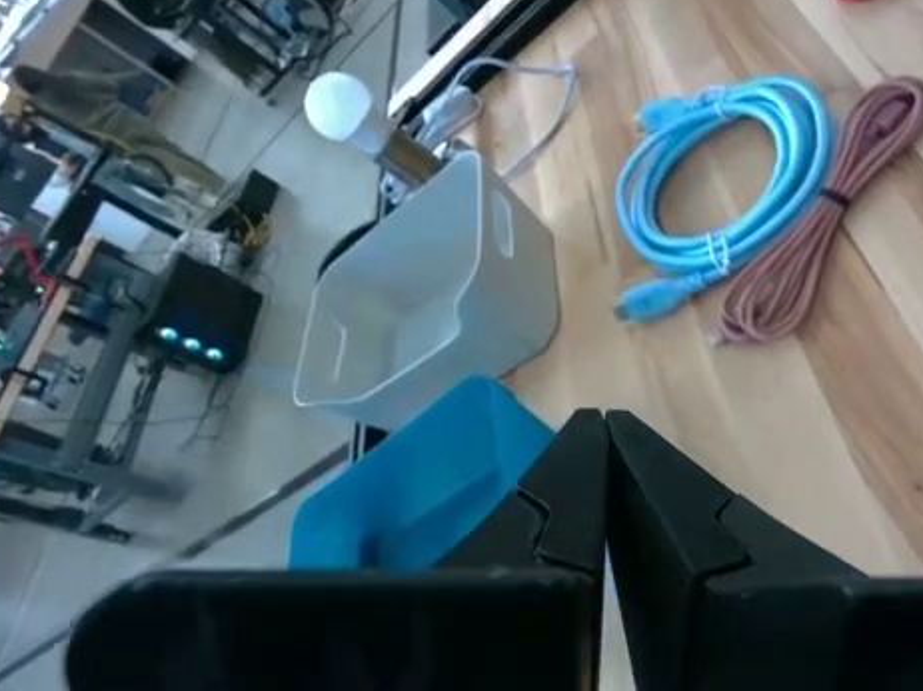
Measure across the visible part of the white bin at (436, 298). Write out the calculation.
Actual span ≈ 21.1 cm
Edge pixels: (322, 405), (537, 220)
Span in pixels = sqrt((537 - 322)^2 + (405 - 220)^2) = 284 px
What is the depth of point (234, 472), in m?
2.844
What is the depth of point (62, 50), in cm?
452.3
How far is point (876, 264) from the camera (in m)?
0.301
